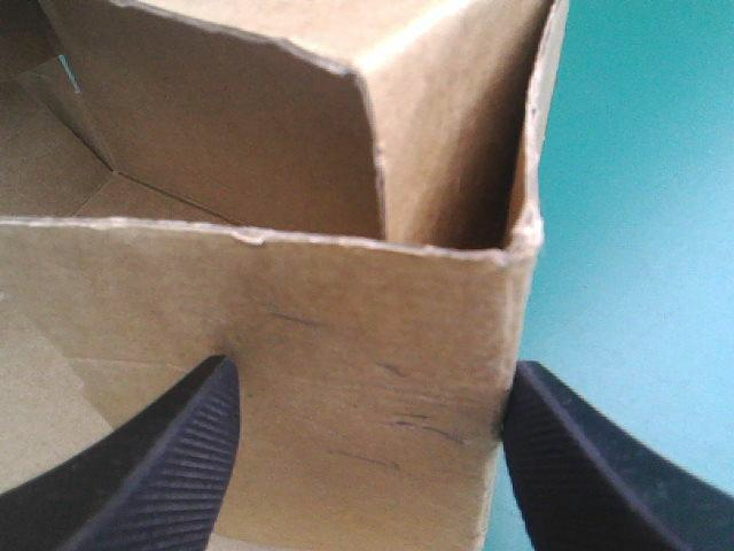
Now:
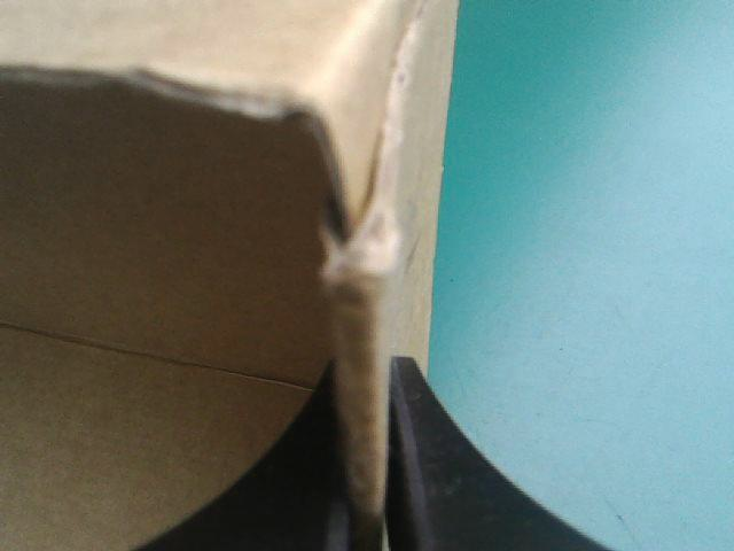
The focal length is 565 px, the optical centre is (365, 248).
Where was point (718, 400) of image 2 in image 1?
[712, 350]
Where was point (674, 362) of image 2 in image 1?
[680, 313]
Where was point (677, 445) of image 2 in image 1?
[662, 380]
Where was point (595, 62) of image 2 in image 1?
[680, 40]
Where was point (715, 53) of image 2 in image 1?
out of view
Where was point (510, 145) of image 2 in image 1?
[578, 109]
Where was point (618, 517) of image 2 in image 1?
hidden
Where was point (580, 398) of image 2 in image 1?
[585, 329]
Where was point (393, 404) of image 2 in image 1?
on the gripper
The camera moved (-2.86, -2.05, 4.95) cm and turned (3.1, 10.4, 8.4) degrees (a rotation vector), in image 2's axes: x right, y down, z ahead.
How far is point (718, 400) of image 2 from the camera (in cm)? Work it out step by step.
In image 1: (712, 350)
Lens distortion: small
Without the rotation = (712, 350) rotated by (-3.1, -10.4, -8.4) degrees = (598, 331)
Shift in x = 598 - 718 = -120 px
Pixels from centre = 598 - 365 = 233 px
Depth = (focal length · move right - pixels from centre · move ahead) / shift = (565 · (-2.86) - 233 · 4.95) / (-120) = (-1615.9 - 1153.35) / (-120) = -2769.25 / (-120) = 23.1 cm
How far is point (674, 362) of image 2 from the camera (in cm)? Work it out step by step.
In image 1: (680, 313)
Lens distortion: small
Without the rotation = (680, 313) rotated by (-3.1, -10.4, -8.4) degrees = (566, 301)
Shift in x = 566 - 674 = -108 px
Pixels from centre = 566 - 365 = 201 px
Depth = (focal length · move right - pixels from centre · move ahead) / shift = (565 · (-2.86) - 201 · 4.95) / (-108) = (-1615.9 - 994.95) / (-108) = -2610.85 / (-108) = 24.2 cm
